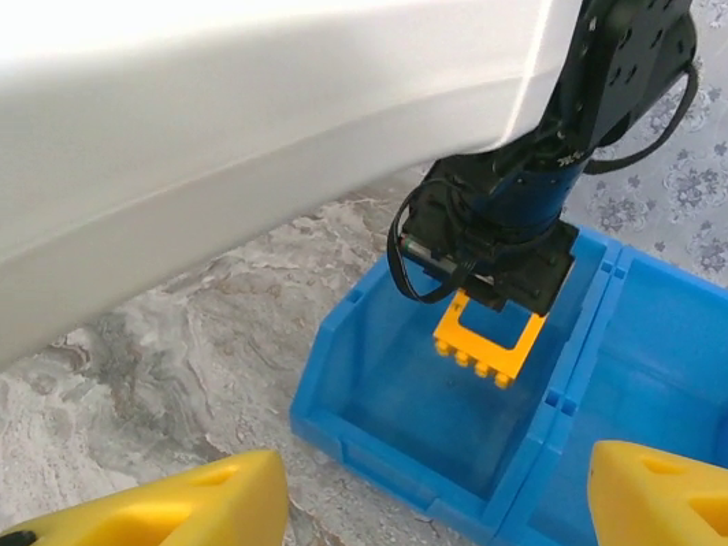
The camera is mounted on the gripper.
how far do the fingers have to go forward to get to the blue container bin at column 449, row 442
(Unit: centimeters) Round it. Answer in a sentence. The approach-axis offset between the TCP and the blue container bin at column 449, row 442 is 24 cm.
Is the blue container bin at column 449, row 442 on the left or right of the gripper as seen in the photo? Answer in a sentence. Compared with the jaws, the blue container bin at column 449, row 442 is off to the right.
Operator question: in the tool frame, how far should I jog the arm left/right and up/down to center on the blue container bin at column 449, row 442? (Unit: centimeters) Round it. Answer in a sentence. To center the blue container bin at column 449, row 442 on the tool axis, the gripper moves 1 cm to the right and 22 cm down.
